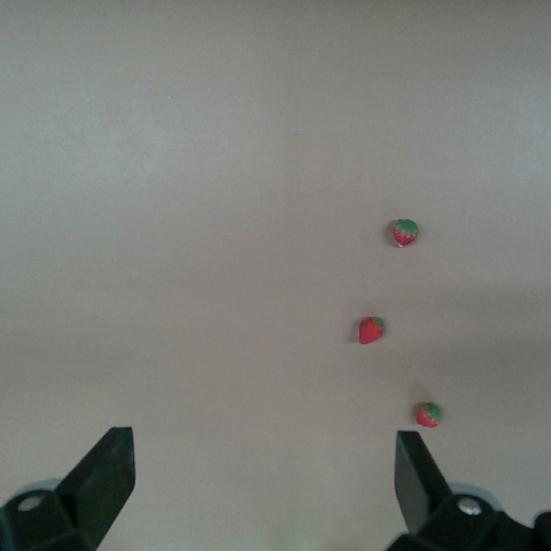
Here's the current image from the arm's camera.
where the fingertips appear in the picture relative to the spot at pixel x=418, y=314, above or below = below
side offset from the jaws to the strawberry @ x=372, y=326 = 113 mm to the right
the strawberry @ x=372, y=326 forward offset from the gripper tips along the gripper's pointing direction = 421 mm
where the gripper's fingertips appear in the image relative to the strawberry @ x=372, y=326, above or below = below
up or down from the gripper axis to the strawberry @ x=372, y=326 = down
